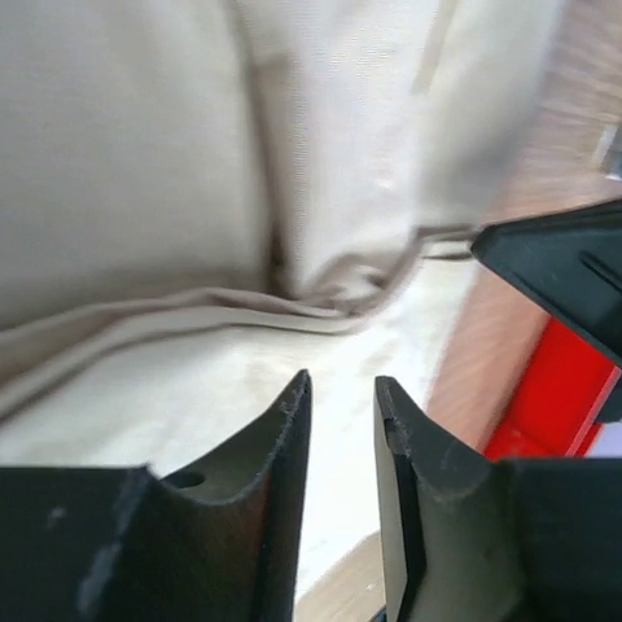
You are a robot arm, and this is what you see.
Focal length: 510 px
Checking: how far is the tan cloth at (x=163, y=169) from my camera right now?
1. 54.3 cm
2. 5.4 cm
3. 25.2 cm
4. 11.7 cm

4.

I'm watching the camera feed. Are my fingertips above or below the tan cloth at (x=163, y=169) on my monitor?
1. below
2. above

1.

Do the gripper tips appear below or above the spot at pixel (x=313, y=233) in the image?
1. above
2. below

2.

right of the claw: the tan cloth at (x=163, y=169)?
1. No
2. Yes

1.

